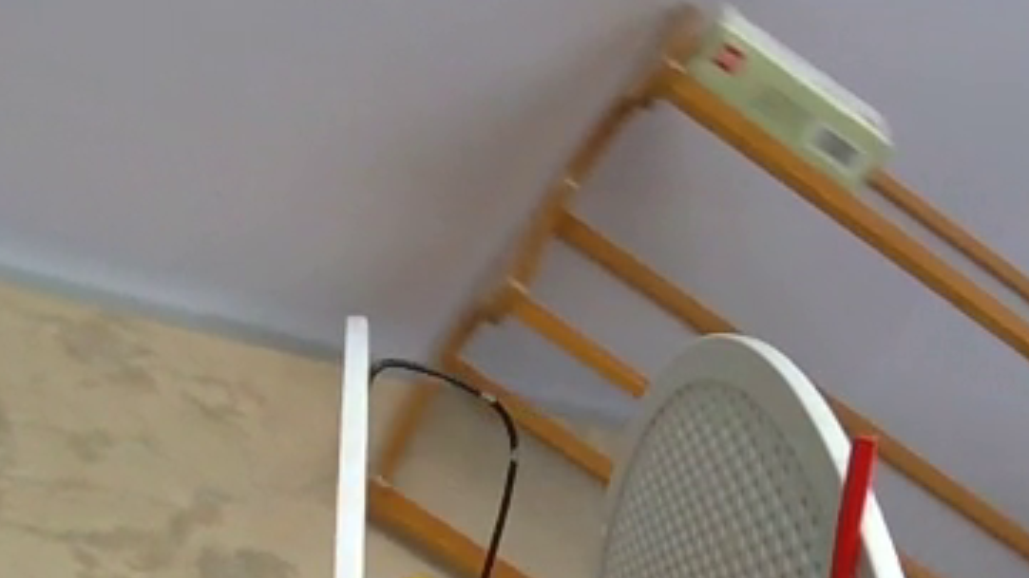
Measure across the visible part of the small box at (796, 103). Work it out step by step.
True span ~ 12.0 cm
Endpoints: (701, 36), (883, 164)
Span in pixels = sqrt((883 - 701)**2 + (164 - 36)**2) = 223 px
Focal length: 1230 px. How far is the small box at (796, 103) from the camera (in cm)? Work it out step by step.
Distance = focal length * true span / span in pixels = 1230 * 12.0 / 223 = 66.2 cm
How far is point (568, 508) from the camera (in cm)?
84.6
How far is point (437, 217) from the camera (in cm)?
79.2
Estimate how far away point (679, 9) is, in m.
0.690
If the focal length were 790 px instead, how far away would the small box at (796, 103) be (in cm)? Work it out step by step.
Distance = focal length * true span / span in pixels = 790 * 12.0 / 223 = 42.5 cm
